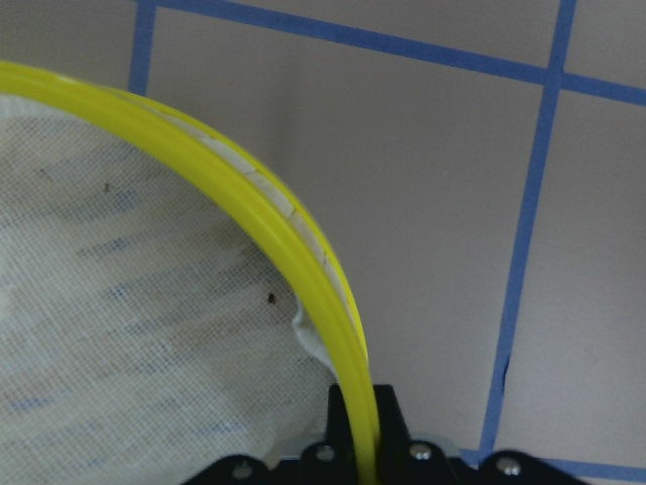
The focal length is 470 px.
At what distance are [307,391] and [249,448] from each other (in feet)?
0.101

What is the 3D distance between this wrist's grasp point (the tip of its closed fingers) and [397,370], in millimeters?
131

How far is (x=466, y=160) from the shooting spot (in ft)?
0.905

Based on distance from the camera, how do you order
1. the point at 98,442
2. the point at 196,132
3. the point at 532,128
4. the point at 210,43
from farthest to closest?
1. the point at 532,128
2. the point at 210,43
3. the point at 98,442
4. the point at 196,132

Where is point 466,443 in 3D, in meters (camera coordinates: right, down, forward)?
(0.087, 0.128, 0.294)

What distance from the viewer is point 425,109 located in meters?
0.271

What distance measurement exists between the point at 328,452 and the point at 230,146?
0.112m

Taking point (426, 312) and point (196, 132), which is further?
point (426, 312)

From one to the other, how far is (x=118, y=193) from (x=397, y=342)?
183mm

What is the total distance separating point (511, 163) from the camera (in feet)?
0.913

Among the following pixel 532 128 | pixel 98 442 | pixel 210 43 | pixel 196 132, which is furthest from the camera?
pixel 532 128

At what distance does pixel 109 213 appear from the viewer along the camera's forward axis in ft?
0.542

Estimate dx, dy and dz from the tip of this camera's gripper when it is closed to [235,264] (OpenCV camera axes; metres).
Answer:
(-0.044, -0.051, 0.006)

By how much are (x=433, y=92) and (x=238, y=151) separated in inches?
5.75

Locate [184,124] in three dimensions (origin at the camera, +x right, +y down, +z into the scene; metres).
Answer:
(-0.046, -0.037, 0.149)

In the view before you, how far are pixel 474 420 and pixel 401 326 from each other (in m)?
0.078

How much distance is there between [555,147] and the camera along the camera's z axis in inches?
11.02

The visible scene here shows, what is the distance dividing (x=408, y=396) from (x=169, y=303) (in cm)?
17.6

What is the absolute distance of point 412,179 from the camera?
274mm

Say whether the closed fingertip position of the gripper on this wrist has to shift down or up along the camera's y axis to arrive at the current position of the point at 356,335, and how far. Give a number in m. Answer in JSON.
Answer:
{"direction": "up", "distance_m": 0.034}

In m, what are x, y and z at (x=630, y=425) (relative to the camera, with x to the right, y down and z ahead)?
(0.197, 0.122, 0.303)

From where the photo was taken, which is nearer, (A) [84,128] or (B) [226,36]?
(A) [84,128]

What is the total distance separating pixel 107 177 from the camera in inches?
6.41

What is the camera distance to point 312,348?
15.8 centimetres

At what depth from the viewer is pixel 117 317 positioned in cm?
16.8

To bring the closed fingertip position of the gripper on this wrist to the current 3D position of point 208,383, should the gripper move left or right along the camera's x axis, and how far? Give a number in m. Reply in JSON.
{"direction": "left", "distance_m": 0.054}
